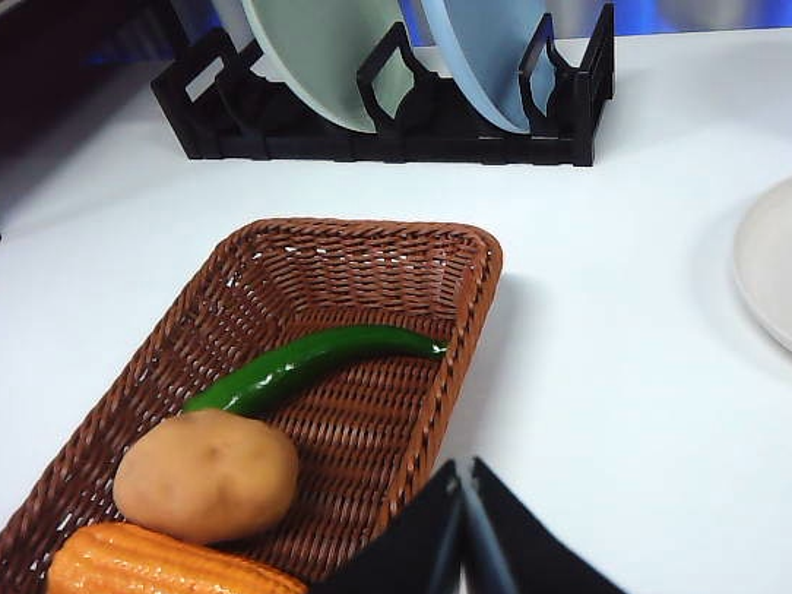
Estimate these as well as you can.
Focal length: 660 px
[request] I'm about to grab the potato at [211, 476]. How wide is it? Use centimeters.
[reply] 8.5 centimeters
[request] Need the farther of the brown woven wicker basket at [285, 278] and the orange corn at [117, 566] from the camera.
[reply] the brown woven wicker basket
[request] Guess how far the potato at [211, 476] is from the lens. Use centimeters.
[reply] 31.4 centimeters
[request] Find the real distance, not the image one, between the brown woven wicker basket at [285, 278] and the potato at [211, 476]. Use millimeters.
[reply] 193 millimeters
